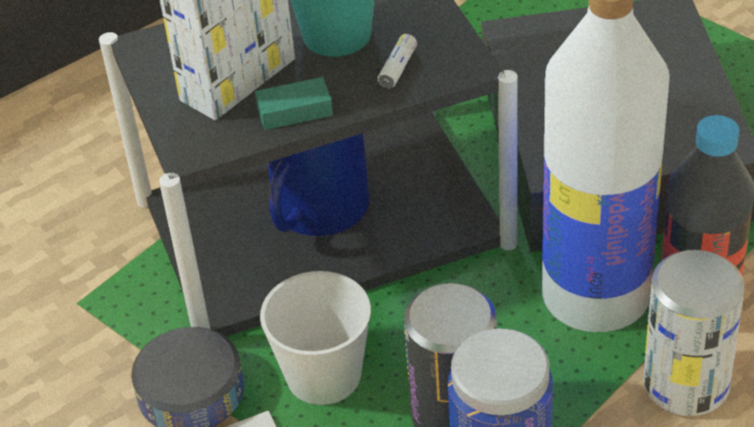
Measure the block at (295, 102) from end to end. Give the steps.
Real size ≈ 5.4 cm
Opposite edges: (259, 110), (329, 95)
Size in the image = sqrt((329 - 259)^2 + (110 - 95)^2) = 72 px
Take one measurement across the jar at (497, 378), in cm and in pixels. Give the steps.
Real size ≈ 7.0 cm
Opposite edges: (448, 378), (551, 378)
Size in the image = 551 - 448 = 103 px
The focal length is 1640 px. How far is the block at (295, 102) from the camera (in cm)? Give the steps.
Depth = focal length * real size / size in the image = 1640 * 5.4 / 72 = 123.0 cm
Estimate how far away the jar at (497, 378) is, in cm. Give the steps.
Depth = focal length * real size / size in the image = 1640 * 7.0 / 103 = 111.5 cm
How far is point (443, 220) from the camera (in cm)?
139.2
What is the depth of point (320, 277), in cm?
127.1
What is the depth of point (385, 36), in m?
1.30
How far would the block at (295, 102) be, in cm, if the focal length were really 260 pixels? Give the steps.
Depth = focal length * real size / size in the image = 260 * 5.4 / 72 = 19.5 cm
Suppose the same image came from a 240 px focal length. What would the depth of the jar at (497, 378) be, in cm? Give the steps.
Depth = focal length * real size / size in the image = 240 * 7.0 / 103 = 16.3 cm
